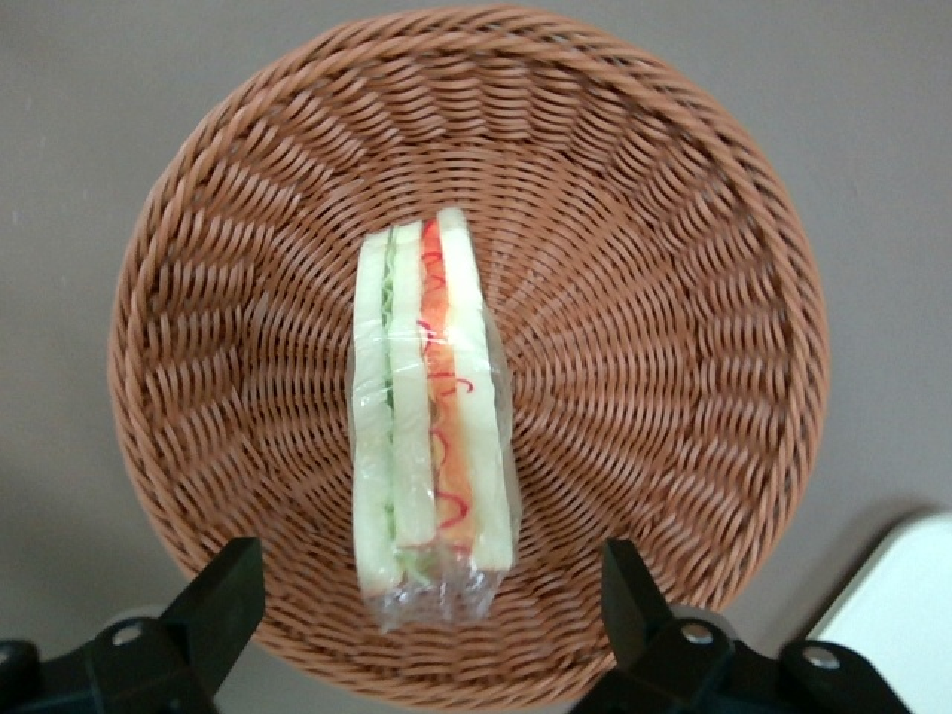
Operator: Which way should the gripper drift, right or left, to steer clear of the basket at pixel [670, 298]?
Robot: Left.
Operator: If the two vertical halves of the frame changed places, would the part of the basket at pixel [670, 298] be found to the right of the centre line?
Robot: No.
